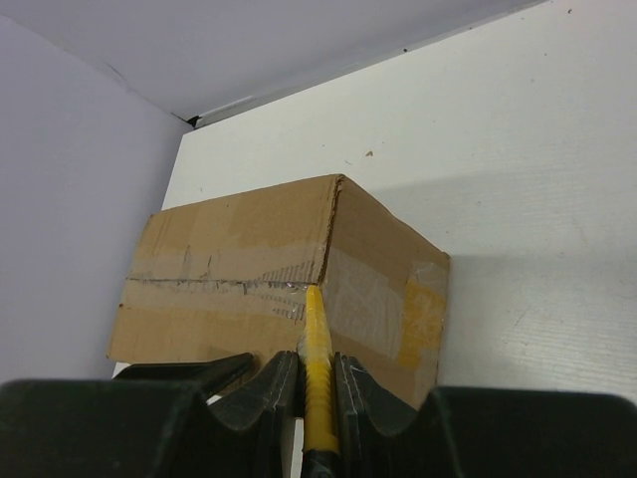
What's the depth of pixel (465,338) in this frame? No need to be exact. Around 32 cm.
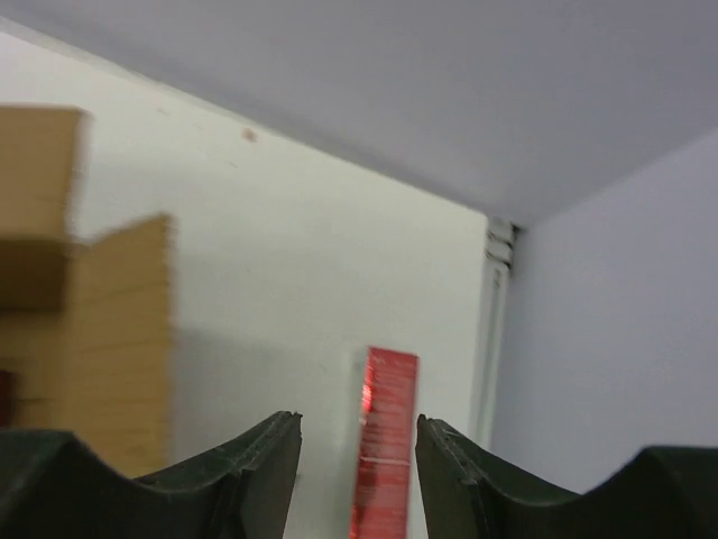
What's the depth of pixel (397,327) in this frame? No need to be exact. Around 48 cm.
